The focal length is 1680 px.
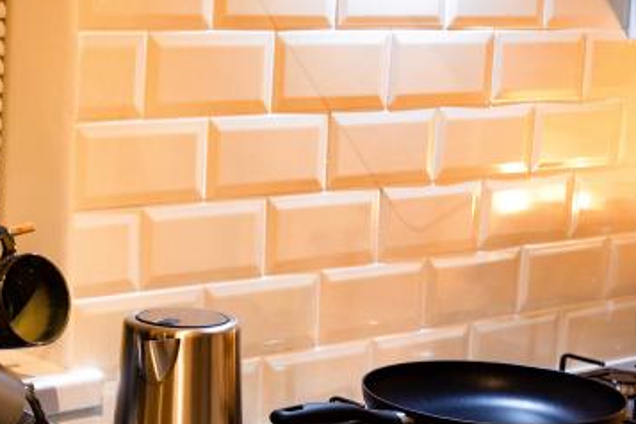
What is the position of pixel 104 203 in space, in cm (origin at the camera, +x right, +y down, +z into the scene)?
(-27, -1, 211)

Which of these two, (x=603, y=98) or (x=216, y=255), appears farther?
(x=603, y=98)

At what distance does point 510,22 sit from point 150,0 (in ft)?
2.30

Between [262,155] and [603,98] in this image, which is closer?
[262,155]

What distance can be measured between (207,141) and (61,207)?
241 millimetres

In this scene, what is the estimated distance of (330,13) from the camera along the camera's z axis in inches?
91.7

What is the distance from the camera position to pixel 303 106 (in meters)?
2.32

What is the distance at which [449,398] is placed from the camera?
2.27 m

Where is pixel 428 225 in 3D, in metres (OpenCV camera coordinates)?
(0.17, 0.02, 2.53)

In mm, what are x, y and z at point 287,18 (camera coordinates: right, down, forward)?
(-41, -260, 2273)

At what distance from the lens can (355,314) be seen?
2444mm

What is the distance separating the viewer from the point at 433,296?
2.56 meters

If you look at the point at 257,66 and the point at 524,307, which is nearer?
the point at 257,66

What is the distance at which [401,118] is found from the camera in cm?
246

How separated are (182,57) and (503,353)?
83cm

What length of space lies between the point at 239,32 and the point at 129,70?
188mm

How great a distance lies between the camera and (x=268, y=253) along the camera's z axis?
232 centimetres

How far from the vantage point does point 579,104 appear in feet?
8.98

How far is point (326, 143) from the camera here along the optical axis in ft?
7.75

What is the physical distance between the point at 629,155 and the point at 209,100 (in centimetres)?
93

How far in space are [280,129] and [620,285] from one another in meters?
0.85
